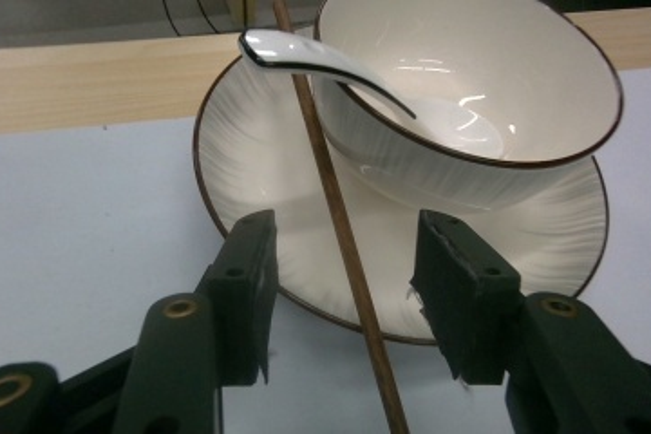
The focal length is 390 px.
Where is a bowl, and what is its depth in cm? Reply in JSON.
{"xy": [501, 76], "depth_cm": 16.9}
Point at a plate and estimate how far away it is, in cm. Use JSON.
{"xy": [254, 161], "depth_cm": 17.9}
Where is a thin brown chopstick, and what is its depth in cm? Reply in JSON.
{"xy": [353, 264], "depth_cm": 12.9}
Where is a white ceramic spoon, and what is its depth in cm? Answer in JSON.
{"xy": [284, 51], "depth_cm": 10.8}
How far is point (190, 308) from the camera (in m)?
0.069
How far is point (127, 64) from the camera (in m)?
0.254
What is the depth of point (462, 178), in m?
0.122
